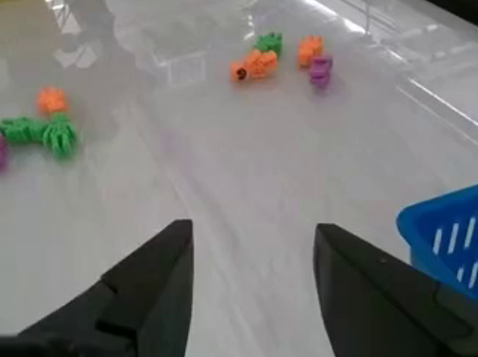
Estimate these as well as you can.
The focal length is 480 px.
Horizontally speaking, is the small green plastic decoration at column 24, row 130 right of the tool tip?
No.
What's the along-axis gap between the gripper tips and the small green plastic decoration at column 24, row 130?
26.7 centimeters.
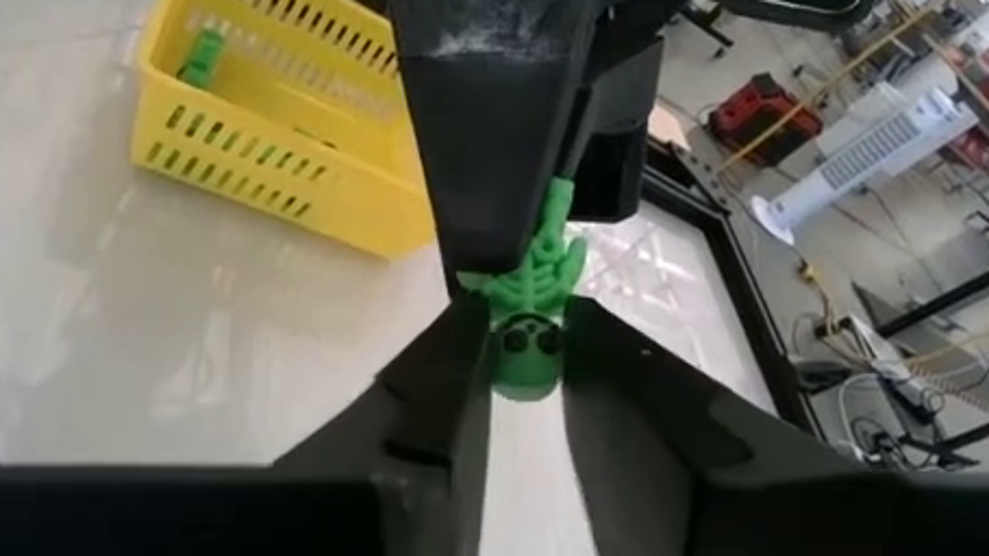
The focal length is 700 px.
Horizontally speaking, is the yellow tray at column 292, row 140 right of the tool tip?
No.
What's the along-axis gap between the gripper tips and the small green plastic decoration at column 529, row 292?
0.5 centimeters.
